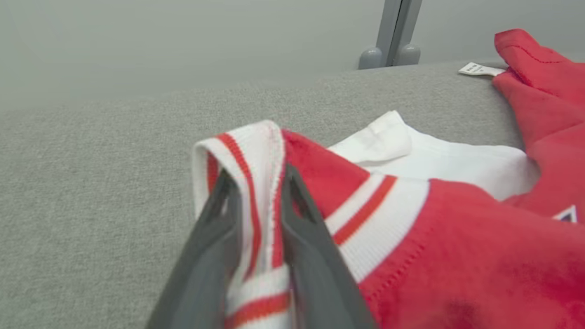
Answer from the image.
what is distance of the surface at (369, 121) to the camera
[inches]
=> It's 9.8 in away.
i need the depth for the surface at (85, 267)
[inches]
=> Looks like 6.3 in.
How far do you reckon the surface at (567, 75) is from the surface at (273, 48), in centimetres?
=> It's about 39.4 cm.
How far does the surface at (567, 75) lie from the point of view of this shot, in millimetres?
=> 270 mm or so.
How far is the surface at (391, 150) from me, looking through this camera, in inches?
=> 8.6 in or so.
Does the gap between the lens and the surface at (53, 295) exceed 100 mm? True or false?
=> True
